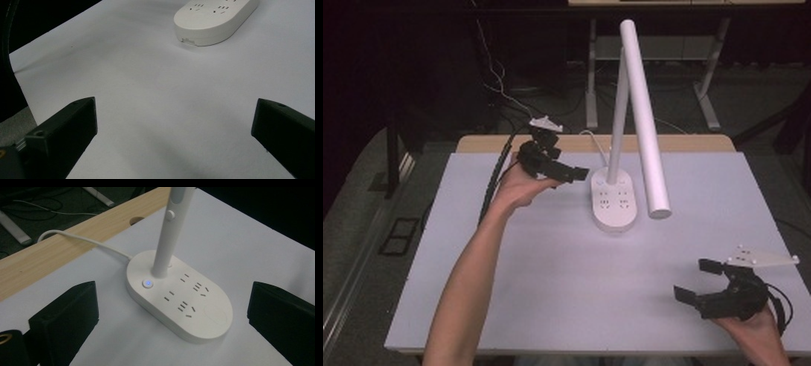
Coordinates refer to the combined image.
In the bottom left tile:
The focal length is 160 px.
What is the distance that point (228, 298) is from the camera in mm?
289

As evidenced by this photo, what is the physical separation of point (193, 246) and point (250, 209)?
0.35 meters

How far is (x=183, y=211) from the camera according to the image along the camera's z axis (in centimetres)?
15.9

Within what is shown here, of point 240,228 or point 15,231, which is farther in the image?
point 15,231

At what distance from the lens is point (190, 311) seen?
0.743 feet

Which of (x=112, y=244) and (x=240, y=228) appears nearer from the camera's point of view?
(x=112, y=244)

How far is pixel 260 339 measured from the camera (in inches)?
9.99

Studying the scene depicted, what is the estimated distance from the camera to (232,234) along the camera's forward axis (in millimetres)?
396

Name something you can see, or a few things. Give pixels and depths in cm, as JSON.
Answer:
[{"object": "blue-lit button", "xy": [148, 283], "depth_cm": 23.9}]

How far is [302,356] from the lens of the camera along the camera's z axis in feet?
0.21

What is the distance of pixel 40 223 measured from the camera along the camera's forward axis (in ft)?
4.19

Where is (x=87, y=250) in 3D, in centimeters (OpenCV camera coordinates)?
(-14.0, -5.2, 32.4)

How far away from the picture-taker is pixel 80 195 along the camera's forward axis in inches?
60.96

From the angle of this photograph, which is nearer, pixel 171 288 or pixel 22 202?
pixel 171 288

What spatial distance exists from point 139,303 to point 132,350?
65 millimetres

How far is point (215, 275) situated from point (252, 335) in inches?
4.70

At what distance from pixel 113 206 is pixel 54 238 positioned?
134.3 cm

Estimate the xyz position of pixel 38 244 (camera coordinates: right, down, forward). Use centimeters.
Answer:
(-23.3, -6.2, 31.3)
